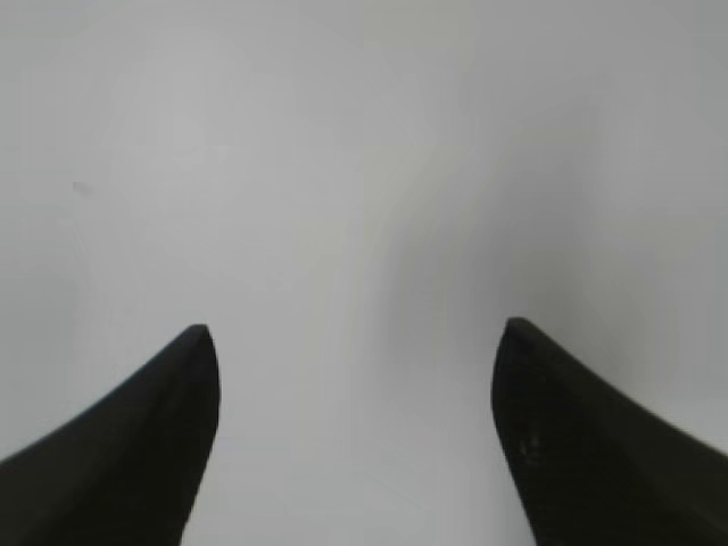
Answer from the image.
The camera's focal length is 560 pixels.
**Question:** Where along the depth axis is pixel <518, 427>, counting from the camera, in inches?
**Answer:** about 4.3 in

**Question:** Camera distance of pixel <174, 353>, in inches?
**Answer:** about 4.0 in

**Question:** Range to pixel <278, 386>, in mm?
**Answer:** about 319 mm

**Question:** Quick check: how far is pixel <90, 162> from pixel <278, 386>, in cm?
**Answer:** about 15.5 cm

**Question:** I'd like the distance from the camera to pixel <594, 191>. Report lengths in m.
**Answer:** about 0.296 m

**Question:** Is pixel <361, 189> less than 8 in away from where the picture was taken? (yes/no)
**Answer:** no

